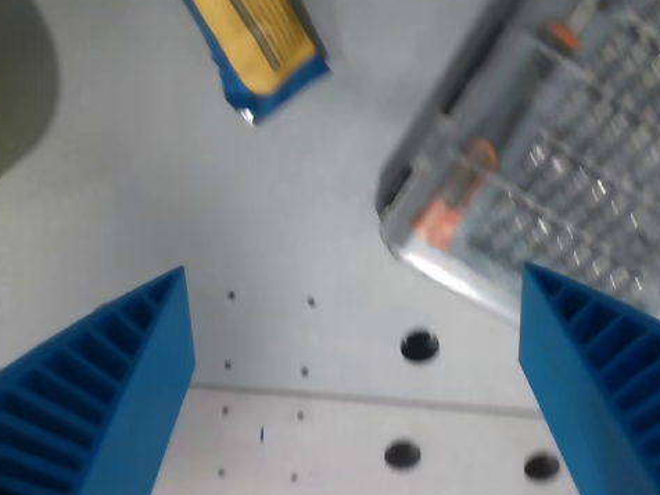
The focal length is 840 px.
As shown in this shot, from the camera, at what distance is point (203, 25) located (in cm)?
31.1

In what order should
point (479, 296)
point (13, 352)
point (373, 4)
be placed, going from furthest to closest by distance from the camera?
point (13, 352), point (479, 296), point (373, 4)

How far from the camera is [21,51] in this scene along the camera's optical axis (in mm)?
338

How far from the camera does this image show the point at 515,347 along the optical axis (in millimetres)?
385

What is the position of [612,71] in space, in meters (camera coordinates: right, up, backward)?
(0.108, 0.067, -0.321)

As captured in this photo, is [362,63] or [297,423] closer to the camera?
[362,63]

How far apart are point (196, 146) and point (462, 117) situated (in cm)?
11.0

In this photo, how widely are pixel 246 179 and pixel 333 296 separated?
0.066 m

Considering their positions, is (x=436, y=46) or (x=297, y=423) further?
(x=297, y=423)

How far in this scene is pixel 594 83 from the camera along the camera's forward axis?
323 millimetres

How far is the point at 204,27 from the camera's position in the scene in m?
0.312

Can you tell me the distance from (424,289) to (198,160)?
114mm

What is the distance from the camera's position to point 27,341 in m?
0.385

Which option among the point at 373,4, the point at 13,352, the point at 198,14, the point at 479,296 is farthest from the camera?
the point at 13,352

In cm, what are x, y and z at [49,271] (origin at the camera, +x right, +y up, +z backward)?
(-12.2, -1.0, -37.3)

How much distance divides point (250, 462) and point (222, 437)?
0.064ft

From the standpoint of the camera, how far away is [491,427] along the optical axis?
1.317 feet

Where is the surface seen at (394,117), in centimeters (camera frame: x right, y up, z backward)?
(2.7, 5.4, -34.6)

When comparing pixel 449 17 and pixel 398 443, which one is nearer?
pixel 449 17

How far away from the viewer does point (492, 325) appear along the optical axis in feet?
1.251

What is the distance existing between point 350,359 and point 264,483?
8.1cm

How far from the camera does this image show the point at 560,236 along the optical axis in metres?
0.346

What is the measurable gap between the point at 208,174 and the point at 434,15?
0.112 metres
